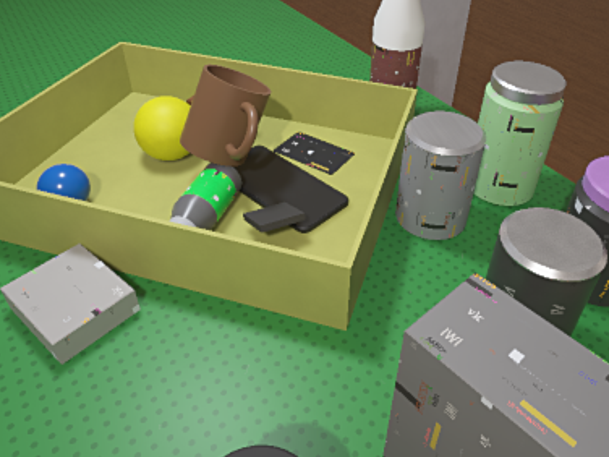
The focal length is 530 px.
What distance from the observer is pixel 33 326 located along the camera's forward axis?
0.436 meters

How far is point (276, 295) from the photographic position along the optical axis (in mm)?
453

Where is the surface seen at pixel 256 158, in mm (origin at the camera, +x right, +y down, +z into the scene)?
(-55, -83, 617)

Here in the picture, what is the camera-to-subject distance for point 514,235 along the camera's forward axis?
0.374m

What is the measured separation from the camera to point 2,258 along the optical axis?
1.705 feet

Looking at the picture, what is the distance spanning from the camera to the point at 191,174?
0.609 metres

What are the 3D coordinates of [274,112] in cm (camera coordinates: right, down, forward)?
(-3.9, -15.4, 69.3)

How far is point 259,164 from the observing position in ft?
1.995

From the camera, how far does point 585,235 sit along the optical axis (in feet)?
1.225

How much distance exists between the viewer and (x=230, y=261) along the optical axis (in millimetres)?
443

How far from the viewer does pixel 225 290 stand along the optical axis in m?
0.471

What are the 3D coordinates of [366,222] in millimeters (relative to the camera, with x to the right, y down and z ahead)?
(52, -6, 438)
